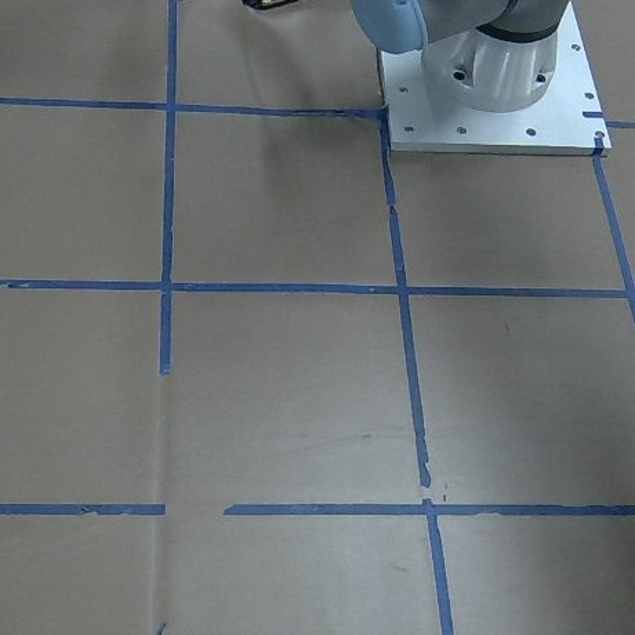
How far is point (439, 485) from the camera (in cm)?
87.3
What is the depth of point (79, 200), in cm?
102.2
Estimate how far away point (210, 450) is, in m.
0.88
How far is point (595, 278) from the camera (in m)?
1.00
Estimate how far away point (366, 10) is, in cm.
94.8
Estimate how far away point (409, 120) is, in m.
1.08
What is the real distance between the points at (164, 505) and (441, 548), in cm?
24.7
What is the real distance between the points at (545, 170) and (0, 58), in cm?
63.6
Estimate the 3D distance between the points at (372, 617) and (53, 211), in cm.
52.3
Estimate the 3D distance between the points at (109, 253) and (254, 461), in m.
0.27
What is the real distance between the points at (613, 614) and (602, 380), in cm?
23.3
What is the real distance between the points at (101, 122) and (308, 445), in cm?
45.1
